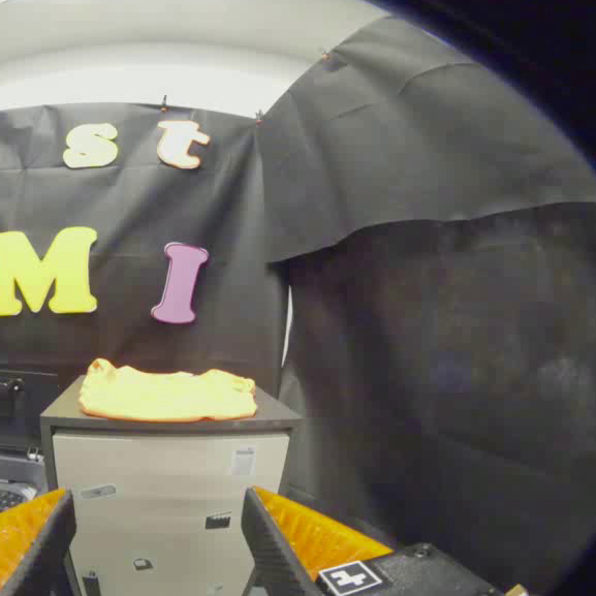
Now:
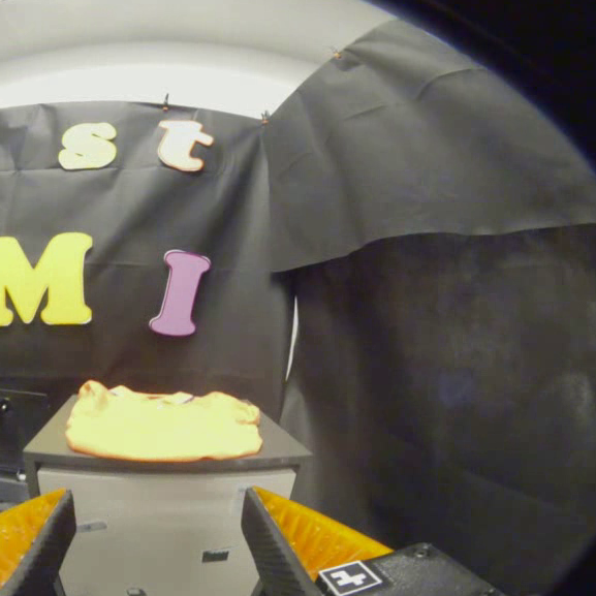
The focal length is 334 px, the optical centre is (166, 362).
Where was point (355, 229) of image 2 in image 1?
[342, 220]
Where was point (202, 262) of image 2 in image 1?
[201, 254]
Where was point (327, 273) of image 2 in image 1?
[319, 262]
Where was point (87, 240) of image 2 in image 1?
[91, 233]
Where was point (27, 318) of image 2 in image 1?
[35, 308]
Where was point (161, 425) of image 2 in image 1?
[165, 393]
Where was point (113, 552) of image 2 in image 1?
[120, 519]
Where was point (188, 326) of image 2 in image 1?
[188, 314]
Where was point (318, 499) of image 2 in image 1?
[315, 477]
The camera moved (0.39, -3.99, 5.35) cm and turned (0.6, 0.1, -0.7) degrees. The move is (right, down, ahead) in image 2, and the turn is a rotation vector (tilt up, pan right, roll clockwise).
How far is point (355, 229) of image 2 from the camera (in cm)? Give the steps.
In image 1: (342, 220)
Lens distortion: too large to triangulate
Depth by eye ≈ 61.4 cm
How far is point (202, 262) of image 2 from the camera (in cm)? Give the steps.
In image 1: (201, 254)
Lens distortion: too large to triangulate
Depth by eye ≈ 97.6 cm
